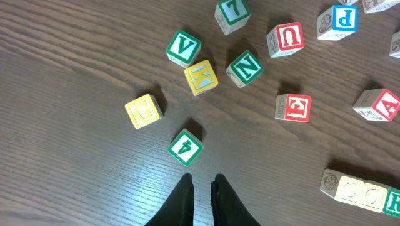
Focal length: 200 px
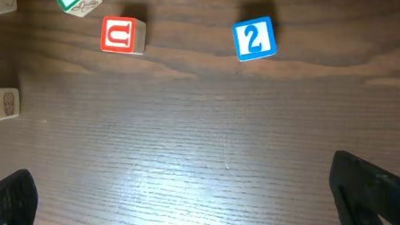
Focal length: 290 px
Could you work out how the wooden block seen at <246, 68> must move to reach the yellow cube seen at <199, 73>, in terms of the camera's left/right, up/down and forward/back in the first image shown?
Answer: 53 mm to the left, 5 mm down, 2 mm back
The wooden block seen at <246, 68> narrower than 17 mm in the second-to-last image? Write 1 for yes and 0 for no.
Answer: 0
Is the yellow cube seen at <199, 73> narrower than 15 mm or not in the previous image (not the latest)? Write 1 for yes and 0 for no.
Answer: 0
